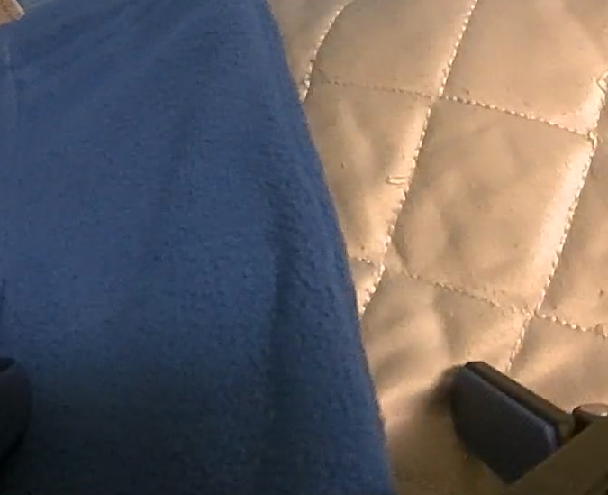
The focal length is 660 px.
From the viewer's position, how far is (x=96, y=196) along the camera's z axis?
0.151 meters

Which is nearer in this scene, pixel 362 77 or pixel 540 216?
pixel 540 216

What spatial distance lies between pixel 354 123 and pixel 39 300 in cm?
9.4

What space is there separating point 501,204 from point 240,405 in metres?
0.081

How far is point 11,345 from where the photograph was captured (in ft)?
0.448

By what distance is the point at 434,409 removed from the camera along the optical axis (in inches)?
5.72

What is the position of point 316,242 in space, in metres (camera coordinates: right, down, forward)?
(0.002, -0.001, 0.131)

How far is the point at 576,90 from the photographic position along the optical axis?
0.519 feet

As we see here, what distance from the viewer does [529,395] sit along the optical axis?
11.0 centimetres

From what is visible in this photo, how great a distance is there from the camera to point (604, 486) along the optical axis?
76 millimetres

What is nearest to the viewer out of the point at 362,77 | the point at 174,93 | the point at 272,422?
the point at 272,422

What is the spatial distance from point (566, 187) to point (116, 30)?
123 mm

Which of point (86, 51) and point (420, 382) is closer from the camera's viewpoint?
point (420, 382)

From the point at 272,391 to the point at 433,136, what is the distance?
8.5 centimetres

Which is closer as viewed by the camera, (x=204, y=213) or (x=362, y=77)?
(x=204, y=213)

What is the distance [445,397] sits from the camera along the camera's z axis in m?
0.145

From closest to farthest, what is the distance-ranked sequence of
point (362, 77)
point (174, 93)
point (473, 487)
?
1. point (473, 487)
2. point (174, 93)
3. point (362, 77)

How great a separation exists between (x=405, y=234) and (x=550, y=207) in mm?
36

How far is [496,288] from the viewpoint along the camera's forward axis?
5.92 inches

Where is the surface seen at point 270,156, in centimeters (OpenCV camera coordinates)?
(-0.7, -1.9, 14.2)

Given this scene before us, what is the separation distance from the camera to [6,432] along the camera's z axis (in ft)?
0.364

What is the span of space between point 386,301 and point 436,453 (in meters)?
0.039

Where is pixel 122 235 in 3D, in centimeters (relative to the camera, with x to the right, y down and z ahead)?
(-4.0, -0.2, 14.4)
